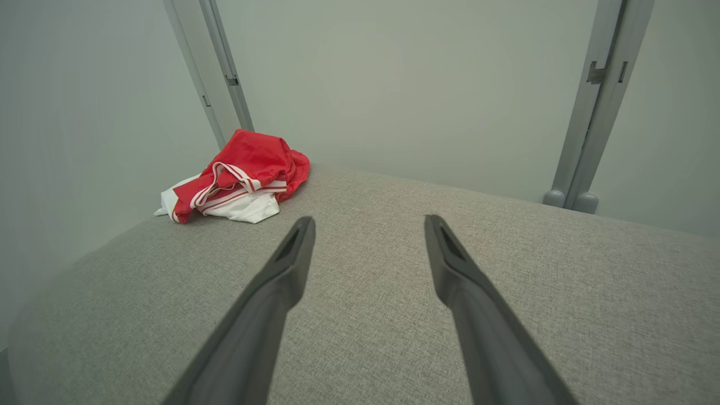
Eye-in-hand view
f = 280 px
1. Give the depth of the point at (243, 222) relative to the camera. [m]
~0.363 m.
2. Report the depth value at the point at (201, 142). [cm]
~80.3 cm.
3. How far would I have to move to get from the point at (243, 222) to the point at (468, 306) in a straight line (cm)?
~34.3 cm.
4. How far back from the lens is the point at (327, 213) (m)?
~0.356 m.
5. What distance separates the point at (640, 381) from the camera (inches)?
~6.4 in.
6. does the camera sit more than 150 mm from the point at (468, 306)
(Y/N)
N.
